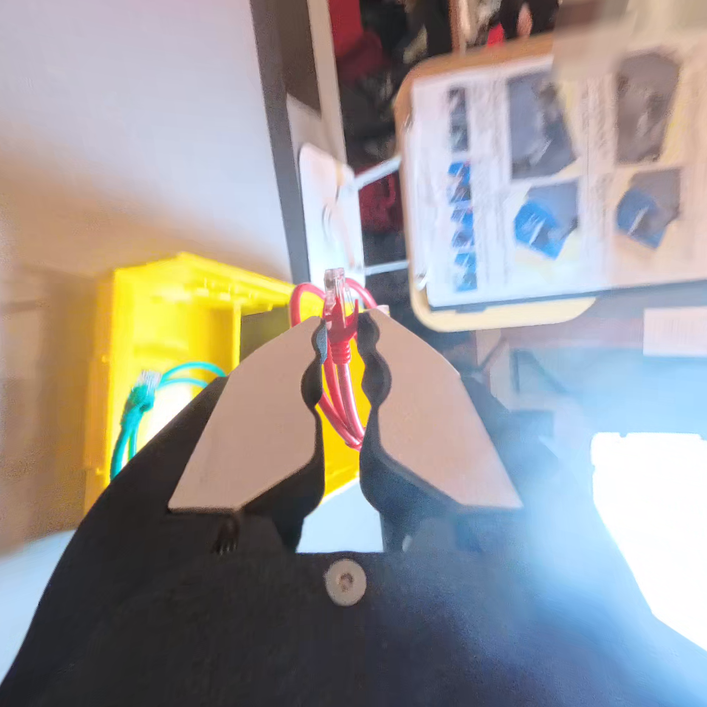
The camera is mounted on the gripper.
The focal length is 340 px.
Depth-wise, which is further back, the point at (422, 34) or the point at (77, 119)? Reply in plain English.
The point at (422, 34) sits farther back.
what depth is the point at (652, 457) at
[centimetres] Reply in plain English.
43.7 centimeters, roughly.
From where the camera is, is the point at (73, 32) the more distant one compared to the point at (200, 74)? Yes or no?
no
Based on this photo, what's the distance between the point at (140, 246) and the point at (200, 74) (centimetres)? Reply in plain English.
Just about 20.8 centimeters.
how far away is the point at (140, 246) from the camera in this shot
[centimetres] Reply in plain English.
29.5 centimeters or so.
Please determine how far apart the point at (77, 119) and the point at (652, 457) are. [centimetres] Reply in plain English.
They're about 68.5 centimeters apart.
Guess how far the point at (16, 324) is from the lens. [centimetres] Reply in plain English.
22.5 centimeters or so.
Estimate the real-world distance between the point at (73, 32) and the point at (422, 34). [centimetres] Reply in plain English.
The distance is about 302.1 centimeters.
